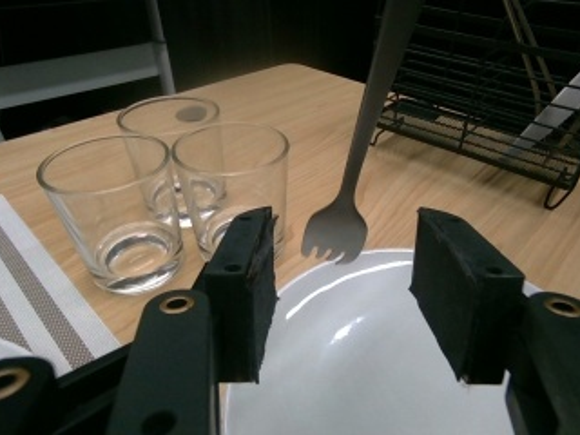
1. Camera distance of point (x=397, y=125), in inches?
approx. 16.9 in
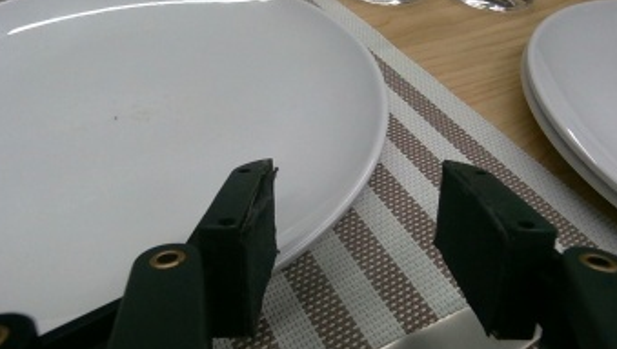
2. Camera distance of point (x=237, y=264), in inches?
approx. 2.7 in
